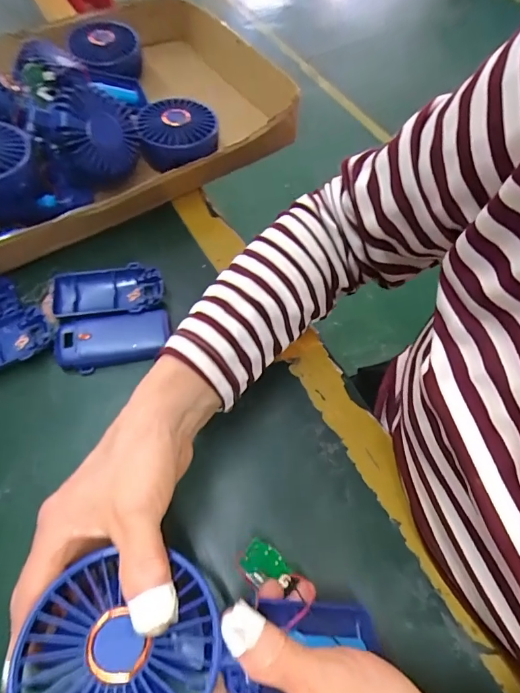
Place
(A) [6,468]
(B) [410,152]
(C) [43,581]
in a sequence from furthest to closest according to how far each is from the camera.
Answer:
(A) [6,468], (B) [410,152], (C) [43,581]

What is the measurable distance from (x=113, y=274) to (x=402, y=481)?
0.301m

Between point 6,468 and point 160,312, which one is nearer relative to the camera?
point 6,468

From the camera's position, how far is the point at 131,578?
0.613ft

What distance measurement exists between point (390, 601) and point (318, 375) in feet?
0.555

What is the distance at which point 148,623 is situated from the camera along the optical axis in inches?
7.04

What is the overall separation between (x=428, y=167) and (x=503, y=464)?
16.4 centimetres

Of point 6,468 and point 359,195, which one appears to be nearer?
point 359,195

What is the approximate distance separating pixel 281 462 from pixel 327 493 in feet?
0.138

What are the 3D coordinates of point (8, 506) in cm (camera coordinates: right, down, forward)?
(-18.0, 11.4, 29.8)

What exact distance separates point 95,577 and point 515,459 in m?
0.209

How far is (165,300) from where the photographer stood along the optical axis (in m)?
0.391

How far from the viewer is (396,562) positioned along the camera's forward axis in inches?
11.40

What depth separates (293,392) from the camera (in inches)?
13.63

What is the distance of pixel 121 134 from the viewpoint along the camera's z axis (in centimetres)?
41.0

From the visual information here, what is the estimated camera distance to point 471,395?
21.9cm

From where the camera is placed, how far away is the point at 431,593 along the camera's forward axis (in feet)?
0.907

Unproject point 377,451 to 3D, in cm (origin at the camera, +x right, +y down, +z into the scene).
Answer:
(9.0, 8.1, 31.9)

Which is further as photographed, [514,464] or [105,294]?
[105,294]

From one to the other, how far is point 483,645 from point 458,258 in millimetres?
243

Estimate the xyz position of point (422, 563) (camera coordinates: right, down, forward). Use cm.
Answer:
(11.1, 14.8, 28.5)

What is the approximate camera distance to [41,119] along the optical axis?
38.3cm

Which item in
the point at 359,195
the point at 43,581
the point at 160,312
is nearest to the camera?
the point at 43,581
